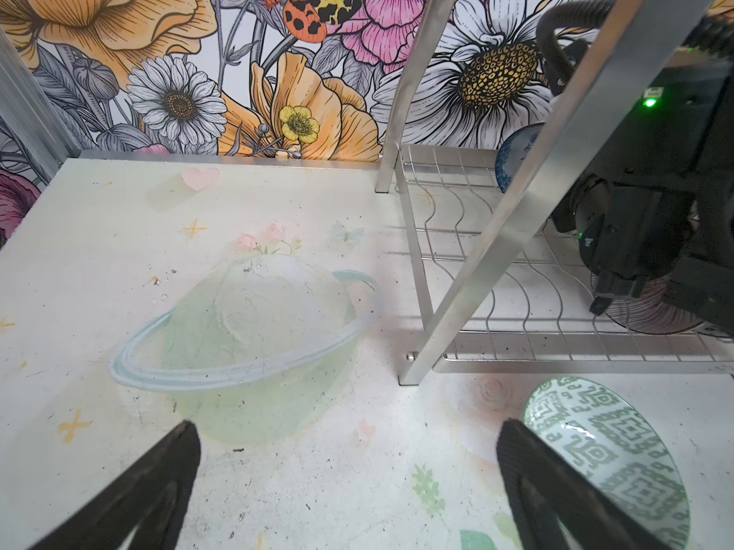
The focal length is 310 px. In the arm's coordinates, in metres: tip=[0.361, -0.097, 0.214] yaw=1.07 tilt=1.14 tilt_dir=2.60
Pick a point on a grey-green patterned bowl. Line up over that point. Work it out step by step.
Grey-green patterned bowl: pixel (586, 422)
Going straight down, the gripper lands at: (326, 496)
Error right in the picture ≈ 0.233 m
Error up in the picture ≈ 0.049 m
Picture right, in the arm's axes = (cos(yaw), sin(yaw)) = (cos(1.07), sin(1.07)) = (0.480, 0.877)
Picture up, in the arm's axes = (-sin(yaw), cos(yaw)) = (-0.877, 0.480)
Move = error right * picture right + error up * picture up = 0.233 * (0.480, 0.877) + 0.049 * (-0.877, 0.480) = (0.069, 0.228) m
Goal = tip + move = (0.361, -0.097) + (0.069, 0.228) = (0.430, 0.131) m
Distance to move = sqrt(0.069^2 + 0.228^2) = 0.238 m
Lined up already (within 0.02 m)? 0.238 >= 0.02, so no
